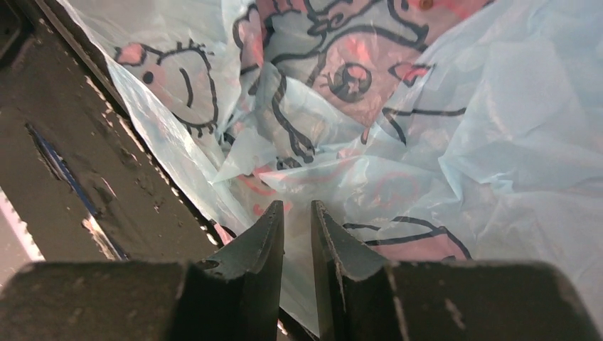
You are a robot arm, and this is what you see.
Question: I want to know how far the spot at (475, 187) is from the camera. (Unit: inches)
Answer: Roughly 4.8 in

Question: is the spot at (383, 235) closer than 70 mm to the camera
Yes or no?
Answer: No

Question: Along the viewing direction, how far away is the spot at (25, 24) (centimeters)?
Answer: Roughly 24.6 cm

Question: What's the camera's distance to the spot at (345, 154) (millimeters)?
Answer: Roughly 155 mm

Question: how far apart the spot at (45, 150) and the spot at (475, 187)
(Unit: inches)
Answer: Roughly 11.4 in

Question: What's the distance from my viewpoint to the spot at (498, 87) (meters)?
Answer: Roughly 0.125 m

